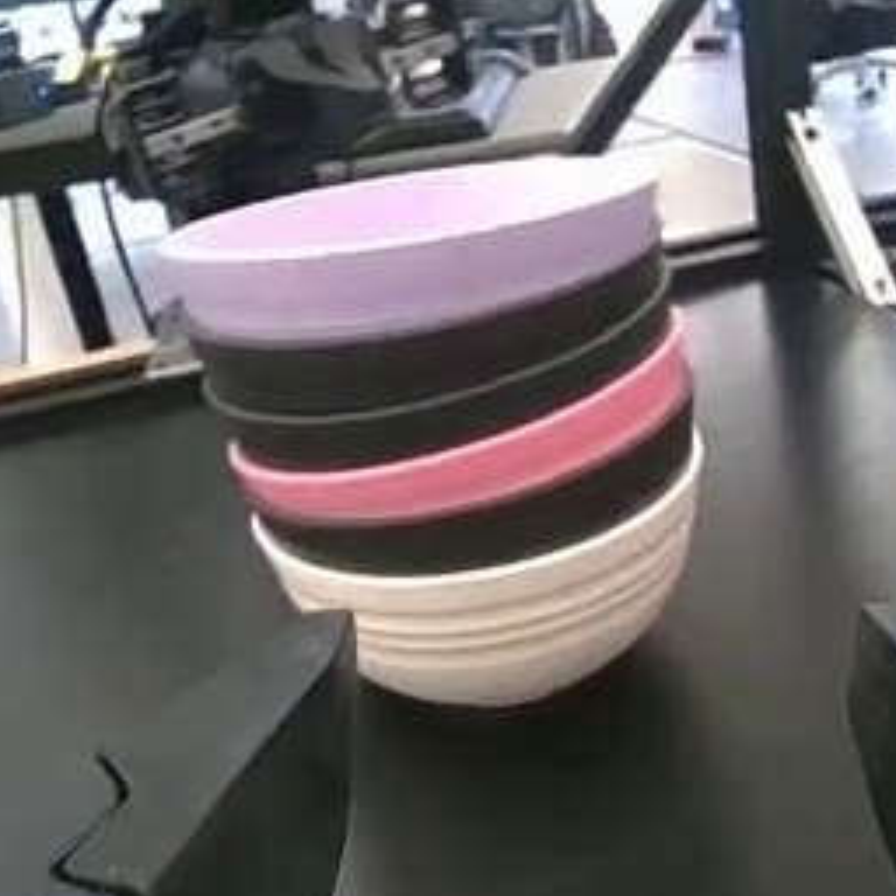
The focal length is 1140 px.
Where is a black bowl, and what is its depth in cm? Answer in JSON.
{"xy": [383, 372], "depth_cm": 29.2}
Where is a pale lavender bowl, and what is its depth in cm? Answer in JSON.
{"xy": [414, 250], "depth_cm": 27.8}
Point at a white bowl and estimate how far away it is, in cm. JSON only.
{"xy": [477, 638], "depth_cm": 32.7}
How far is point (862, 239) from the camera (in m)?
0.718
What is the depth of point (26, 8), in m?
1.225
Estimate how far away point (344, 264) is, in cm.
28.0
